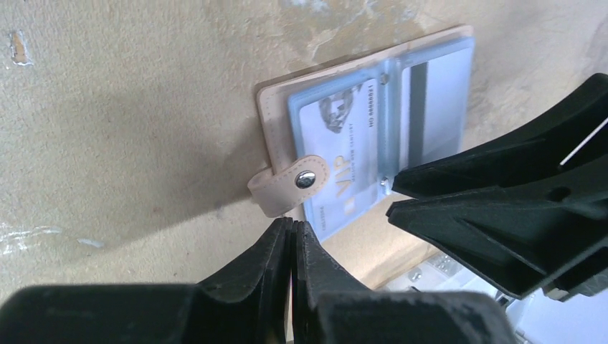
> At what distance from the camera does the VIP card seen at column 337, row 150 appear? No need to be exact.
0.17 meters
> What is the depth value of the striped card seen at column 440, row 94? No need to be exact.
0.19 meters
> Find the depth of the tan snap strap seen at column 290, row 185. No need to be exact.
0.14 meters
> Based on this photo, what's the distance between the VIP card seen at column 337, row 150 and the spot at pixel column 151, row 245? No need to be exact.
0.10 meters
